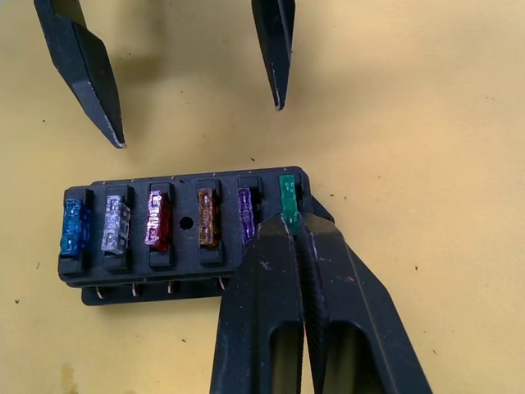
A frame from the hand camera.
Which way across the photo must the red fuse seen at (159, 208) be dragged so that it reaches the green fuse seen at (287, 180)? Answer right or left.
right
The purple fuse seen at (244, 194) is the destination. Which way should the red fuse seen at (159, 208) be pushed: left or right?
right
